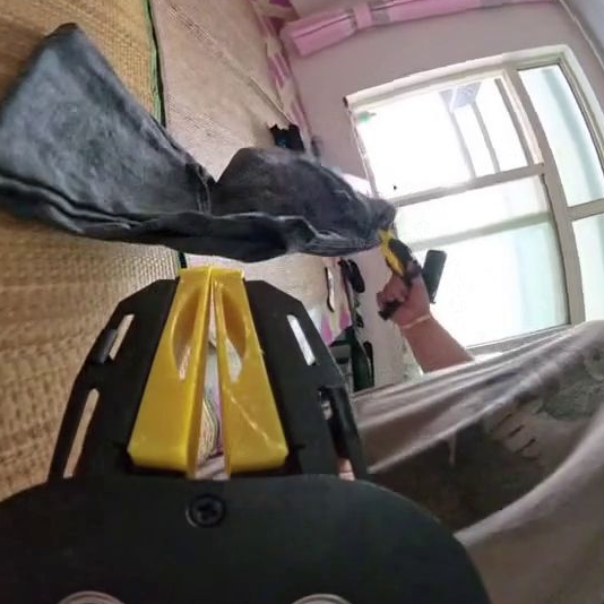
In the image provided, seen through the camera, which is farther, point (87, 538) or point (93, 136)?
point (93, 136)

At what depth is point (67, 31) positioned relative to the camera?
262mm

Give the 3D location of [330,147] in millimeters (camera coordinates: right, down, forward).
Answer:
(263, -1158, 2282)

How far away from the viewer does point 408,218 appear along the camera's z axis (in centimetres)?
243.6

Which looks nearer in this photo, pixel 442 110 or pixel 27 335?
pixel 27 335

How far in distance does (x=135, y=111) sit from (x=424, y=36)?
2.719 m

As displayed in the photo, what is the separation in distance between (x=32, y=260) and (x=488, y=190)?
9.081ft

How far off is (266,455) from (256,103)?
135.3cm

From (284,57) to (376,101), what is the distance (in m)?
0.818

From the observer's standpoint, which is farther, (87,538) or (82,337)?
(82,337)

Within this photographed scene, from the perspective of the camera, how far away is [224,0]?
3.526ft

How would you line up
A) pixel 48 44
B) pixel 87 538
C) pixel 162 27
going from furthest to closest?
pixel 162 27 > pixel 48 44 > pixel 87 538

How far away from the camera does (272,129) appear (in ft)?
4.063

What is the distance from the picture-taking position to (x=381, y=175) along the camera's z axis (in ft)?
8.088

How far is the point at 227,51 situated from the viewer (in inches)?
37.42

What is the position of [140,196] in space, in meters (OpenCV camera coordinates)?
(-0.236, -0.157, 0.413)

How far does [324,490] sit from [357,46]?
2980mm

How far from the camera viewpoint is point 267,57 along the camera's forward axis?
5.131ft

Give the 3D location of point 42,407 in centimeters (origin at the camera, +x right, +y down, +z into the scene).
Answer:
(-25.6, 12.0, 24.6)

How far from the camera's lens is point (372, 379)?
7.169ft

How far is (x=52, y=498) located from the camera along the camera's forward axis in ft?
0.136

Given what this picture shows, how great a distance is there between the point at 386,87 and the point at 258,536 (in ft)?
9.263

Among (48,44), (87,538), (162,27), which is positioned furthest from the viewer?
(162,27)
